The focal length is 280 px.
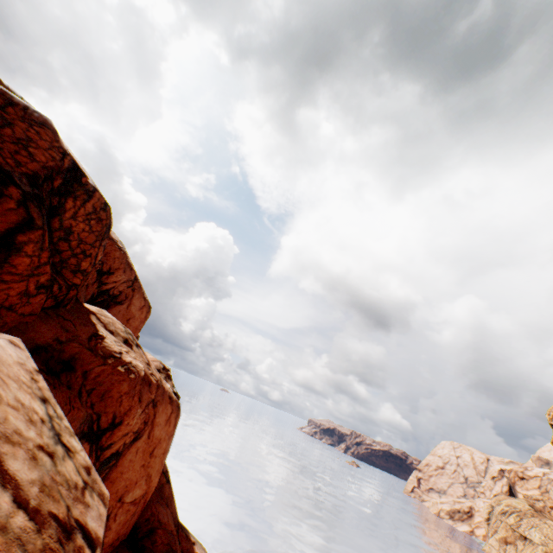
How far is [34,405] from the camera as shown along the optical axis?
4.43 metres

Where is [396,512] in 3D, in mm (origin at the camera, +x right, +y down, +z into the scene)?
(34382, 67894, 79438)

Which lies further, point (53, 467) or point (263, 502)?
point (263, 502)

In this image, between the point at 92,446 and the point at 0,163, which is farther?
the point at 92,446

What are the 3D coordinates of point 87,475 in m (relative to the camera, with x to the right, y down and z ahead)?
(-3.15, 3.33, 4.62)

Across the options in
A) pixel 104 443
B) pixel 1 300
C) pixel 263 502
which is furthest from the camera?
pixel 263 502

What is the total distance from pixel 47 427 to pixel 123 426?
1126cm

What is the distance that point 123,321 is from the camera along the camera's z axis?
101 ft

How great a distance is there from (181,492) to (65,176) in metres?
46.9

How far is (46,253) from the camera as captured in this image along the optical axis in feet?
34.3

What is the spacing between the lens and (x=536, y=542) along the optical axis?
70.1 metres

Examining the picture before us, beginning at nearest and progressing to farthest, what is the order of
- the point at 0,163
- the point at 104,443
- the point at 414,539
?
the point at 0,163 < the point at 104,443 < the point at 414,539

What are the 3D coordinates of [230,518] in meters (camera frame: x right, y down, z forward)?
(-6.55, 34.20, 39.16)

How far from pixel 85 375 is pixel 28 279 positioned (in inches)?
196

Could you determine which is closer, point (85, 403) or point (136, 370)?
point (85, 403)

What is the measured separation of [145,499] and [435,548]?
248 ft

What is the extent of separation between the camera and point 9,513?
2.82m

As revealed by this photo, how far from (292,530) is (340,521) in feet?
60.1

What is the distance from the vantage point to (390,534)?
5912 centimetres

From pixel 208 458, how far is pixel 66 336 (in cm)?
6258

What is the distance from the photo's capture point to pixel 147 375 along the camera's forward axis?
17.0m

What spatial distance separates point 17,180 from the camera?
9.16 metres

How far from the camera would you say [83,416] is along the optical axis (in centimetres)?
1157
